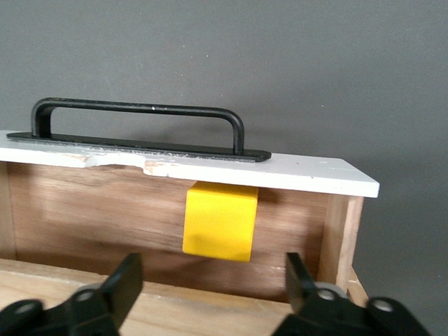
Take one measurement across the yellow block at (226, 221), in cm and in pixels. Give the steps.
Actual size: about 4.8 cm
Edge pixels: (184, 217), (253, 224)
Size in the image = sqrt((253 - 184)^2 + (224 - 217)^2) = 69 px
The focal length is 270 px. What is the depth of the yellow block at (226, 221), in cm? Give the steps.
Depth = focal length * actual size / size in the image = 270 * 4.8 / 69 = 18.8 cm
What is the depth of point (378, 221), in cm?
34.8
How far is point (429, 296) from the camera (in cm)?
36.1
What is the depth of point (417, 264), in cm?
35.4
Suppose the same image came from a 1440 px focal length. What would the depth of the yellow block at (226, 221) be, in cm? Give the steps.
Depth = focal length * actual size / size in the image = 1440 * 4.8 / 69 = 100.2 cm
